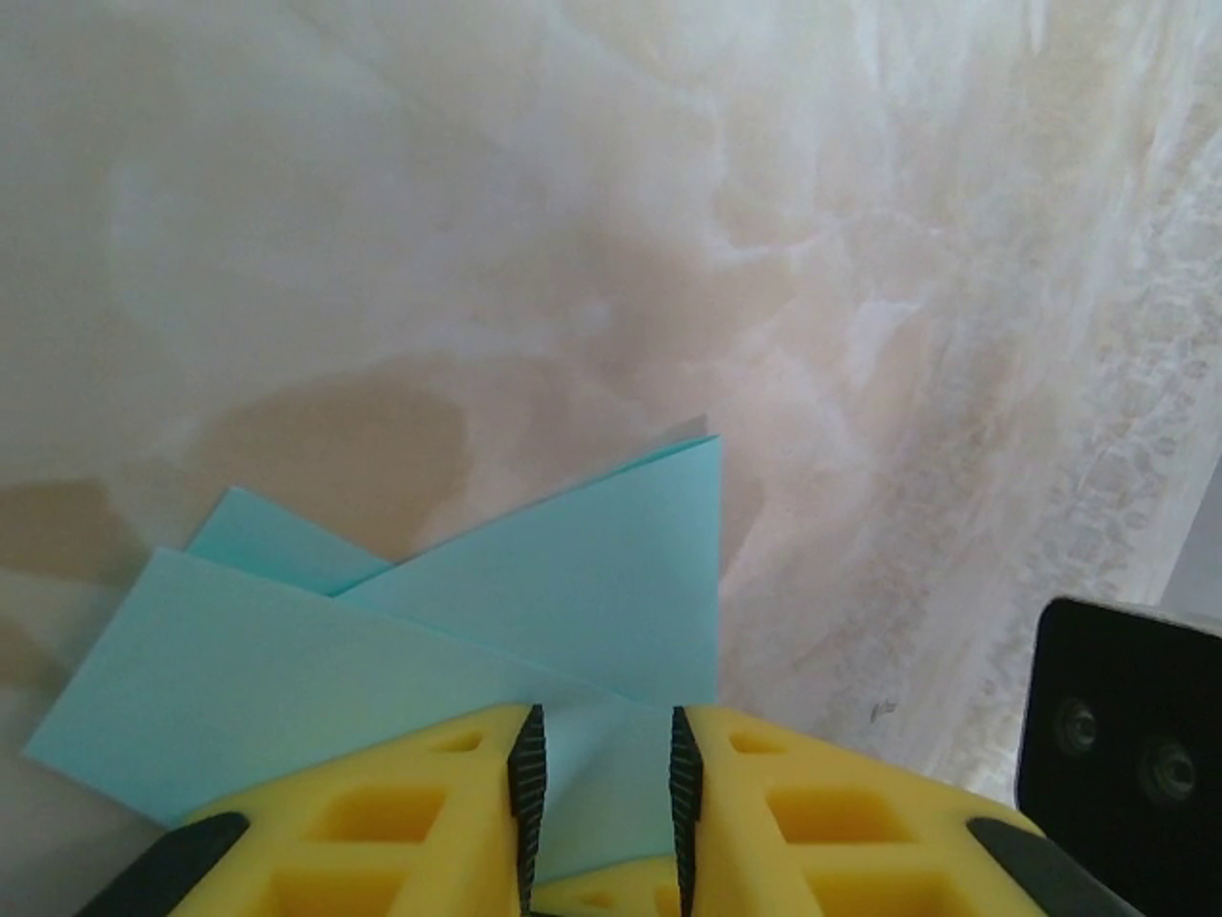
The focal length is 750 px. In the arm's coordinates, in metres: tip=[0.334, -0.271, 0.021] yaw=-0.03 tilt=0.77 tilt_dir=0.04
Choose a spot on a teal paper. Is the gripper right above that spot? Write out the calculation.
Teal paper: at (226, 679)
Spot straight below the gripper: (575, 716)
Error right in the image ~ -0.038 m
Error up in the image ~ 0.026 m
Image right, in the arm's axes = (cos(yaw), sin(yaw)) = (cos(-0.03), sin(-0.03)) = (1.000, -0.030)
Image up, in the arm's axes = (-sin(yaw), cos(yaw)) = (0.030, 1.000)
Move = error right * image right + error up * image up = -0.038 * (1.000, -0.030) + 0.026 * (0.030, 1.000) = (-0.037, 0.027) m
New position = tip + move = (0.334, -0.271) + (-0.037, 0.027) = (0.297, -0.244) m
Length of the move = sqrt((-0.037)**2 + 0.027**2) = 0.046 m
Lined up (within 0.02 m)? 0.046 >= 0.02, so no
